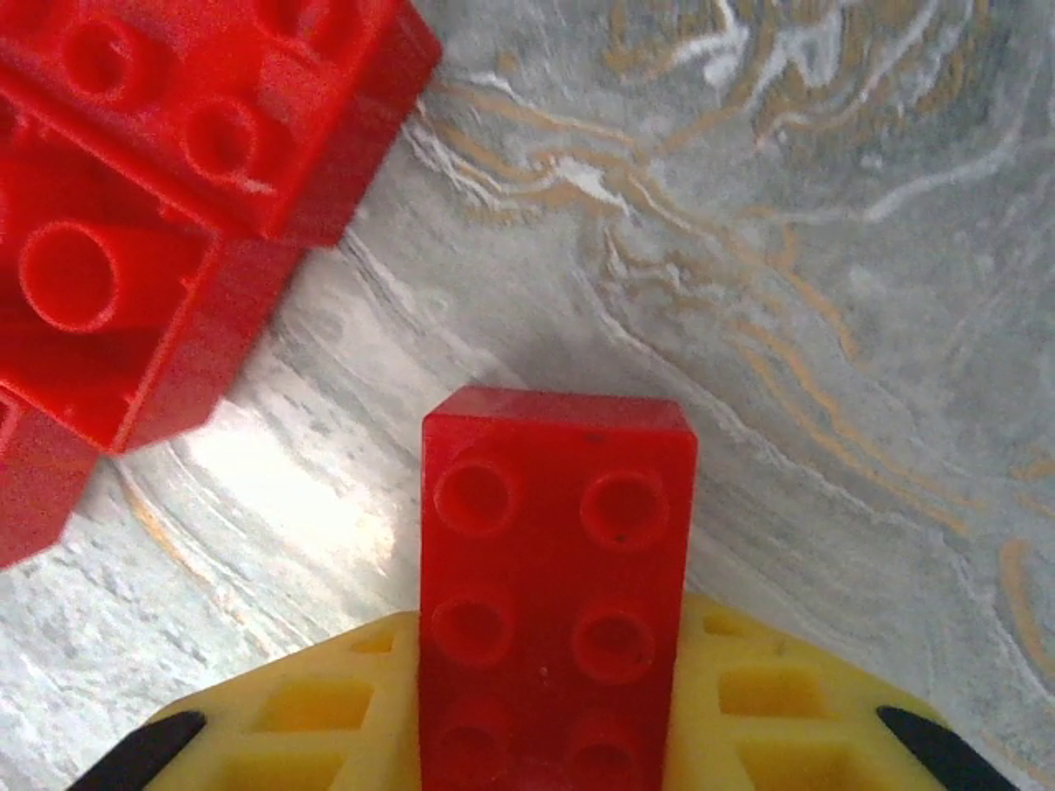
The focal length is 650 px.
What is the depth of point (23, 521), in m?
0.090
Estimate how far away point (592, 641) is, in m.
0.076
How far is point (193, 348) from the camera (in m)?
0.078
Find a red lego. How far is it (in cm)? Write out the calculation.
Pixel: (557, 495)
Endpoints: (422, 588), (681, 593)
Size in the image = √((681 − 422)² + (593 − 588)²) = 259 px
True size ≈ 3.0 cm
Depth = focal length × true size ÷ size in the image = 650 × 3.0 ÷ 259 = 7.5 cm
